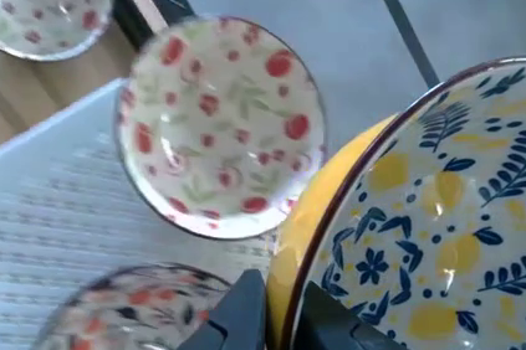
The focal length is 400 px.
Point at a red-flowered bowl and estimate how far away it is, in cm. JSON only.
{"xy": [221, 123], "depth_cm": 26.5}
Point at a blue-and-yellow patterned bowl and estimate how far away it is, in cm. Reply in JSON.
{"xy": [468, 251], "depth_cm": 14.3}
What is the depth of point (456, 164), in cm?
13.2
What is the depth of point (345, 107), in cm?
153.5
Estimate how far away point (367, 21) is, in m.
1.593
